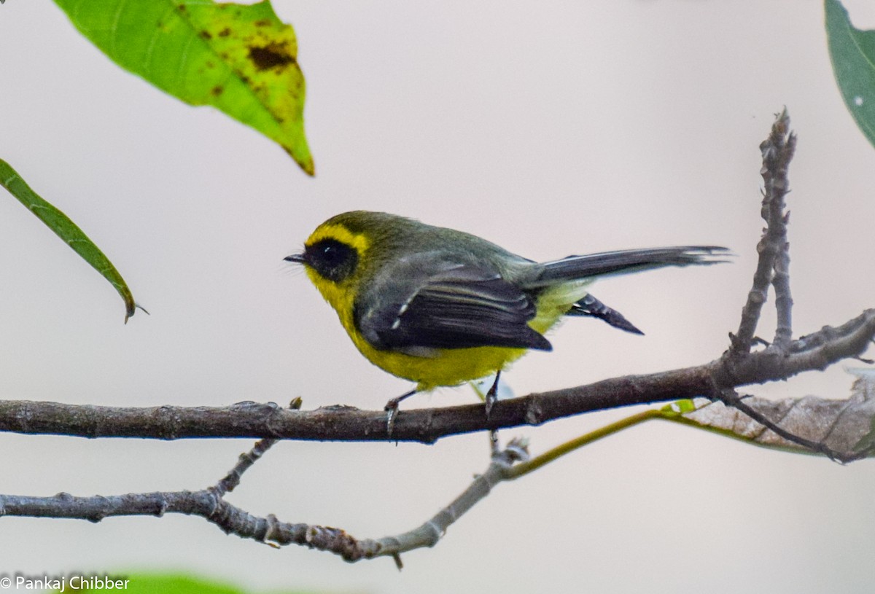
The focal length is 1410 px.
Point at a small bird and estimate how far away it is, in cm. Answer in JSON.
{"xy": [456, 295], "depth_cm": 35.5}
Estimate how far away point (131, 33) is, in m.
0.227
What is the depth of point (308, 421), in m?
0.274
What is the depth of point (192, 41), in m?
0.229
